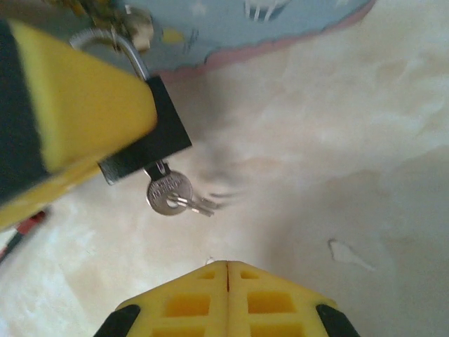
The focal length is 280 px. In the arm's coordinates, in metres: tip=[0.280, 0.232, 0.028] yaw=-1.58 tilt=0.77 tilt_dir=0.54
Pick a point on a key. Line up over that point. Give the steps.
Key: pixel (168, 192)
Spot straight below the gripper: (247, 267)
Gap right in the picture ≈ -0.026 m
Gap up in the picture ≈ 0.030 m
Picture right, in the arm's axes = (cos(yaw), sin(yaw)) = (cos(-1.58), sin(-1.58)) = (-0.009, -1.000)
Picture up, in the arm's axes = (-sin(yaw), cos(yaw)) = (1.000, -0.009)
Move = gap right · picture right + gap up · picture up = -0.026 · (-0.009, -1.000) + 0.030 · (1.000, -0.009) = (0.030, 0.026) m
Goal = tip + move = (0.280, 0.232) + (0.030, 0.026) = (0.310, 0.258) m
Length of the move = √(0.030² + 0.026²) = 0.040 m
Lined up before the move (within 0.02 m)? 0.040 ≥ 0.02, so no
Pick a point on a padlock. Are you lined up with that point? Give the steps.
Padlock: pixel (158, 133)
Spot straight below the gripper: (247, 267)
Gap right in the picture ≈ -0.020 m
Gap up in the picture ≈ 0.049 m
Picture right, in the arm's axes = (cos(yaw), sin(yaw)) = (cos(-1.58), sin(-1.58)) = (-0.009, -1.000)
Picture up, in the arm's axes = (-sin(yaw), cos(yaw)) = (1.000, -0.009)
Move = gap right · picture right + gap up · picture up = -0.020 · (-0.009, -1.000) + 0.049 · (1.000, -0.009) = (0.049, 0.020) m
Goal = tip + move = (0.280, 0.232) + (0.049, 0.020) = (0.329, 0.252) m
Length of the move = √(0.049² + 0.020²) = 0.053 m
Lined up (within 0.02 m)? 0.053 ≥ 0.02, so no
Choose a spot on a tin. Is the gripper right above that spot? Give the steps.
Tin: pixel (245, 21)
Spot straight below the gripper: (247, 267)
Gap right in the picture ≈ 0.002 m
Gap up in the picture ≈ 0.109 m
Picture right, in the arm's axes = (cos(yaw), sin(yaw)) = (cos(-1.58), sin(-1.58)) = (-0.009, -1.000)
Picture up, in the arm's axes = (-sin(yaw), cos(yaw)) = (1.000, -0.009)
Move = gap right · picture right + gap up · picture up = 0.002 · (-0.009, -1.000) + 0.109 · (1.000, -0.009) = (0.109, -0.003) m
Goal = tip + move = (0.280, 0.232) + (0.109, -0.003) = (0.389, 0.229) m
Length of the move = √(0.109² + (-0.003)²) = 0.109 m
Lined up (within 0.02 m)? 0.109 ≥ 0.02, so no
